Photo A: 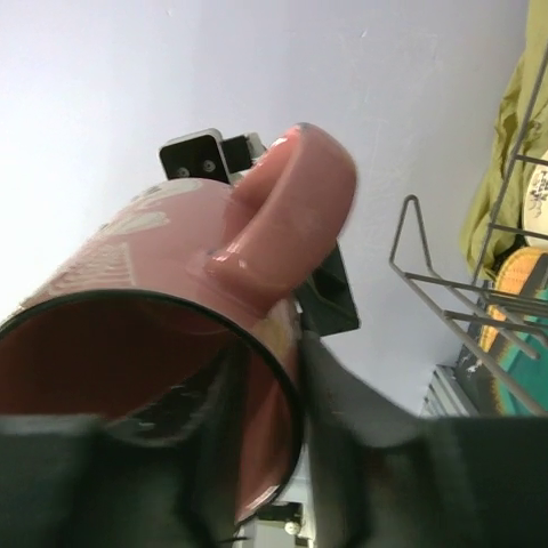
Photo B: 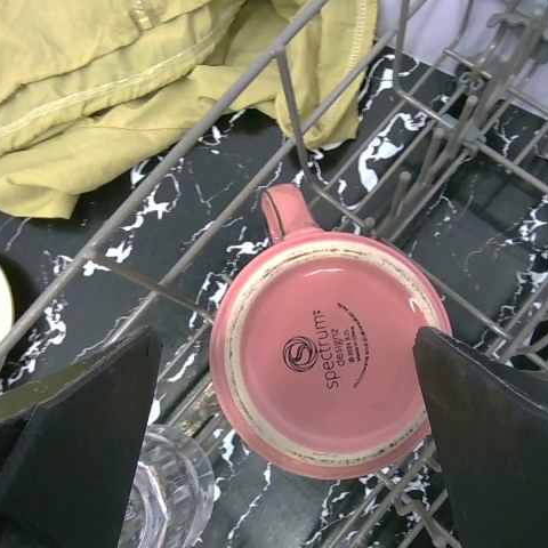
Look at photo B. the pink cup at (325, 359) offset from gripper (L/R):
1.4 cm to the right
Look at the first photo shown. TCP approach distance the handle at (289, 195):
0.5 cm
